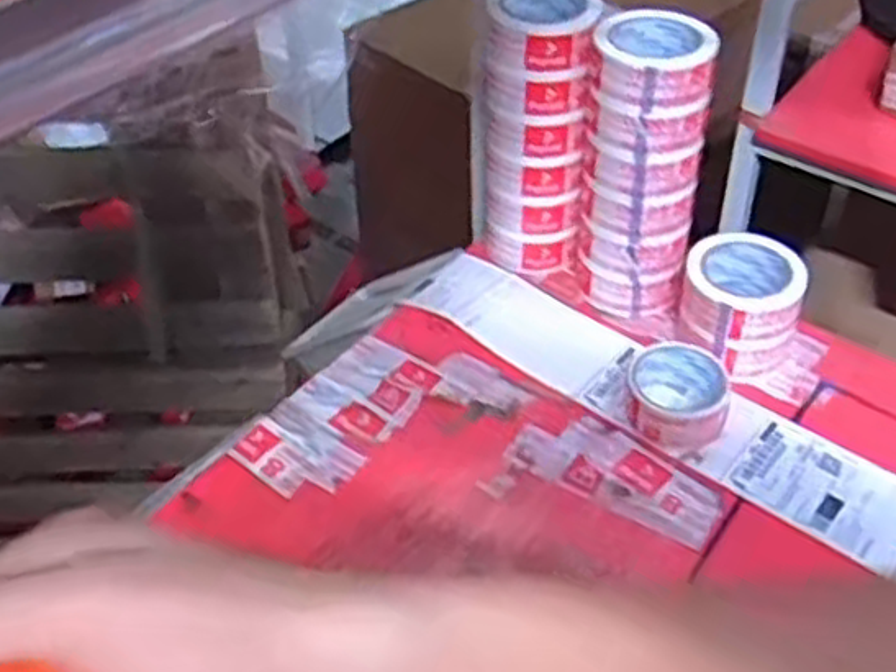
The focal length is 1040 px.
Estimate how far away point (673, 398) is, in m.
0.92
